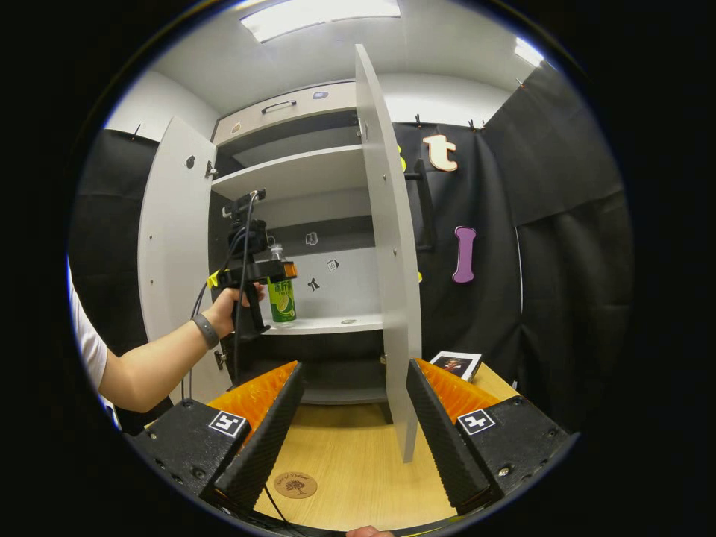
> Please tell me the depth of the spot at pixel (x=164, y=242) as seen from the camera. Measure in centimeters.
35.9 cm
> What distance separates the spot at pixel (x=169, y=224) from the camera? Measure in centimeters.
37.4 cm
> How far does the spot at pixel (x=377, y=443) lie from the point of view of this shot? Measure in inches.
14.2 in
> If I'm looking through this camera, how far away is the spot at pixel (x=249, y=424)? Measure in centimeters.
6.3 cm
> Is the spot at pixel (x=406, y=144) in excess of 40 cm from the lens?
Yes
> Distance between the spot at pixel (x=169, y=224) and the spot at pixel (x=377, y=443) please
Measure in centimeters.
77.0 cm
